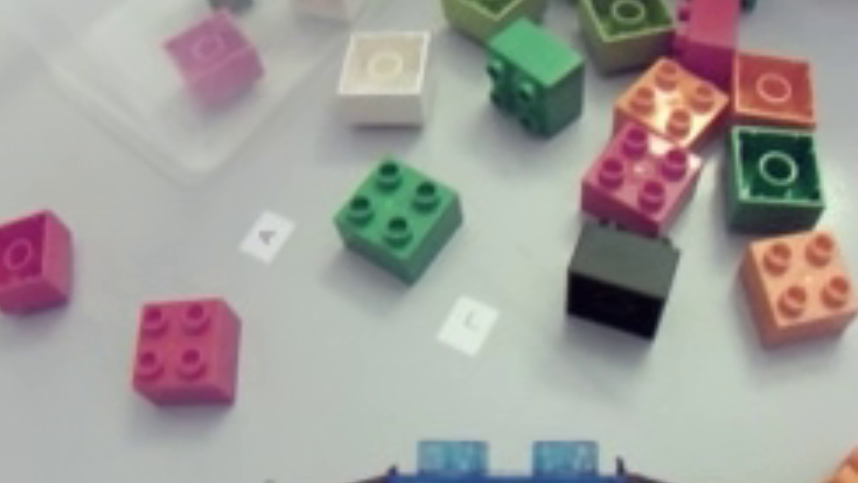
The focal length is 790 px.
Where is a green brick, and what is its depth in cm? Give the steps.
Pixel: (400, 218)
Opposite edges: (357, 193), (444, 245)
Span in the image = √((444 − 357)² + (245 − 193)²) = 101 px
Physical span ≈ 3.5 cm
Depth = focal length × physical span ÷ span in the image = 790 × 3.5 ÷ 101 = 27.4 cm
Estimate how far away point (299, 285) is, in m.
0.278
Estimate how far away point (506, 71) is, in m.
0.283
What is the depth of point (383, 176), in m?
0.272
